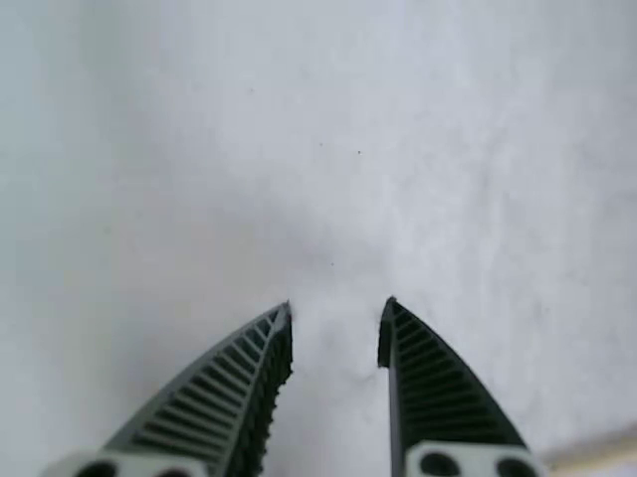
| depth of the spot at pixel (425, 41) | 142 mm |
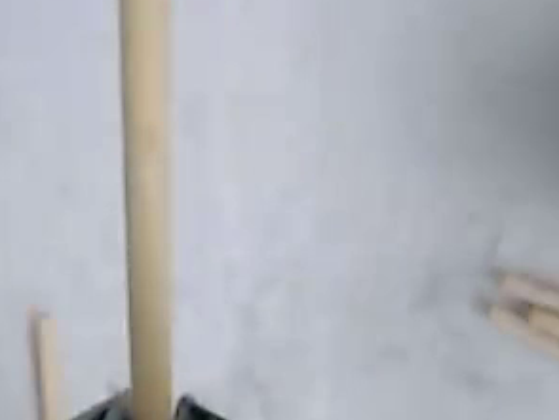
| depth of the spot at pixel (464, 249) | 250 mm |
